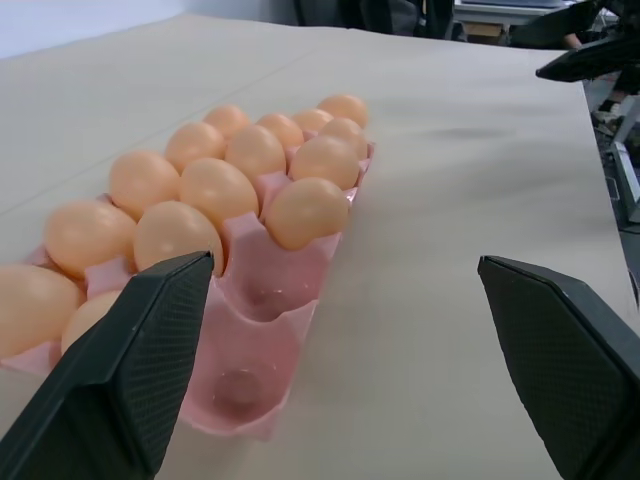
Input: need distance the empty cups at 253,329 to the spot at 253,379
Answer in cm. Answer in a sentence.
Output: Between the empty cups at 253,329 and the spot at 253,379, the distance is 1.7 cm.
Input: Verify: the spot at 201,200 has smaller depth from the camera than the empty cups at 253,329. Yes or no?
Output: No
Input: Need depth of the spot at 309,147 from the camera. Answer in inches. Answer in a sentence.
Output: The range from the camera to the spot at 309,147 is 8.5 in.
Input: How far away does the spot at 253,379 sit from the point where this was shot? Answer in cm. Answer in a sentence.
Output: The camera is separated from the spot at 253,379 by 13.8 cm.
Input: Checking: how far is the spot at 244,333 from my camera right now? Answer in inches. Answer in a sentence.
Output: The spot at 244,333 sits 5.7 in from the camera.
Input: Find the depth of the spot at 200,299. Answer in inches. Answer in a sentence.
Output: The range from the camera to the spot at 200,299 is 3.7 in.
